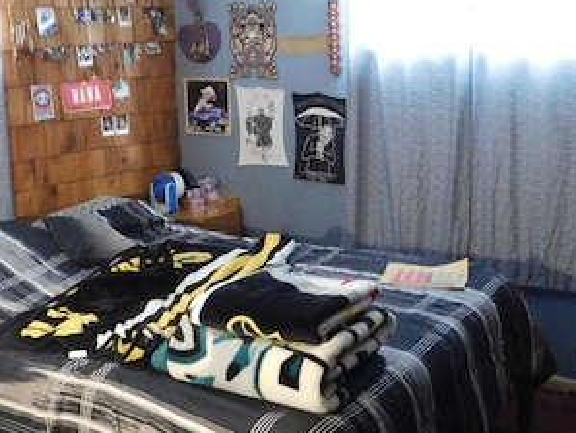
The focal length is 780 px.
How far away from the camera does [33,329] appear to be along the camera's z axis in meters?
2.45

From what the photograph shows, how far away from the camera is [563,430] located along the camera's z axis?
3.14 meters

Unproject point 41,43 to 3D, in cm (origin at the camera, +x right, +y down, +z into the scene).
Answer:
(-109, -77, 338)

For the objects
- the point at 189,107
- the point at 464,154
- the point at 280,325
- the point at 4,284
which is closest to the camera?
the point at 280,325

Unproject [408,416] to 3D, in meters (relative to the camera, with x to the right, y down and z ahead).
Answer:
(0.32, 0.53, 2.10)

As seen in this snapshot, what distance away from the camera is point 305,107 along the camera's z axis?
3.80m

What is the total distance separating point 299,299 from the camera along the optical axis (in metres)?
2.08

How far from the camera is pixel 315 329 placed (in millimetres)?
1973

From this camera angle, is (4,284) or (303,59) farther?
(303,59)

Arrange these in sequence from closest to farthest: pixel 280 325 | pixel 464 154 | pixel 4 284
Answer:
1. pixel 280 325
2. pixel 4 284
3. pixel 464 154

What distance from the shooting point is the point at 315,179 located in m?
3.87

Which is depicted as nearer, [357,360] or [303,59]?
[357,360]

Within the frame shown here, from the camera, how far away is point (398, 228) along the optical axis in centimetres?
360

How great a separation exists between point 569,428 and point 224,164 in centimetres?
209

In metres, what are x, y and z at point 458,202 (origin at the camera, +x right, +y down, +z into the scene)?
(0.74, -0.06, 3.45)

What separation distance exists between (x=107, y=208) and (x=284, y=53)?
3.77 ft

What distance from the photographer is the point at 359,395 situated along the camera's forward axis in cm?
203

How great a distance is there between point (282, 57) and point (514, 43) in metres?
1.13

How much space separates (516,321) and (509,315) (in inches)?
2.1

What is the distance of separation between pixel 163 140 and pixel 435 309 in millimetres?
2082

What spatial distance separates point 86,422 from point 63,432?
95 millimetres

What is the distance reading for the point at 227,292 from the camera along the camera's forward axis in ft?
7.07

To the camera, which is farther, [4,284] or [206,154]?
[206,154]
